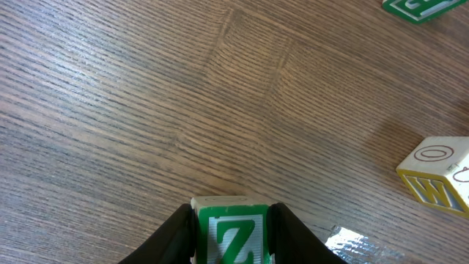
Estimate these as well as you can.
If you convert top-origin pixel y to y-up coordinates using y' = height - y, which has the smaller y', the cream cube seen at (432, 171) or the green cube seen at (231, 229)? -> The green cube.
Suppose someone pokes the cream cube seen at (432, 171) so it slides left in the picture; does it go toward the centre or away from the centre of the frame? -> Toward the centre.
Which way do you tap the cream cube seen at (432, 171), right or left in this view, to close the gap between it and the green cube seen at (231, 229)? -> Left.
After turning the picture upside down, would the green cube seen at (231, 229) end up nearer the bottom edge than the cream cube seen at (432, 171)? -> No.
